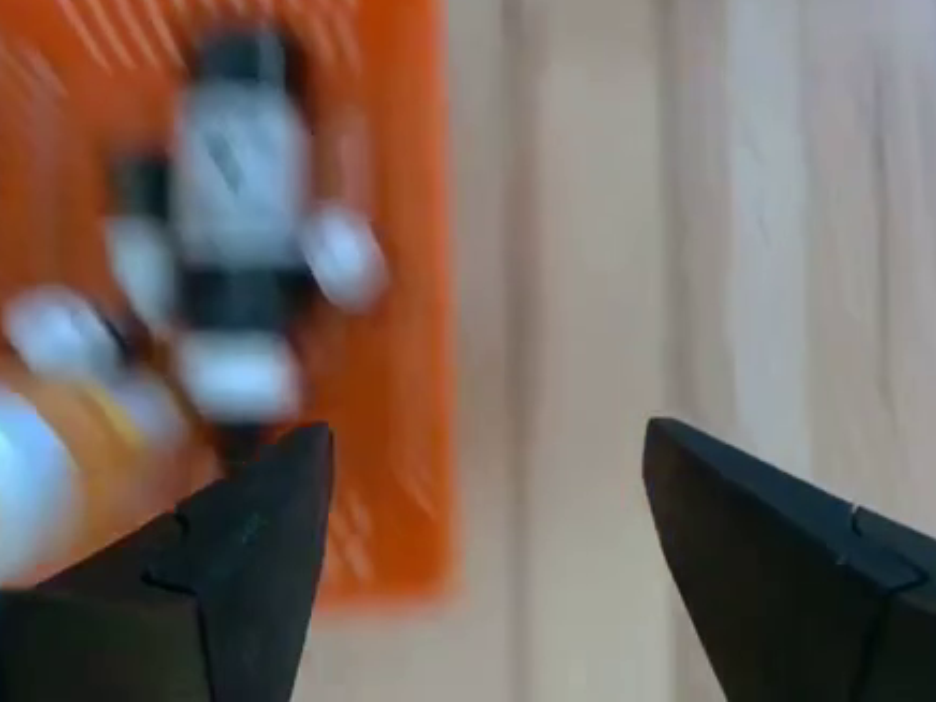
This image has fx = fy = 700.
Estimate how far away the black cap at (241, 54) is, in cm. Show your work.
Real size: about 2.8 cm
Opposite edges: (195, 46), (306, 67)
Apparent size = sqrt((306 - 195)^2 + (67 - 46)^2) = 113 px
Depth = focal length * real size / apparent size = 700 * 2.8 / 113 = 17.3 cm
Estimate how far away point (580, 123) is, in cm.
21.2
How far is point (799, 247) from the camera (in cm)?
21.4
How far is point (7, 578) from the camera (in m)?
0.10
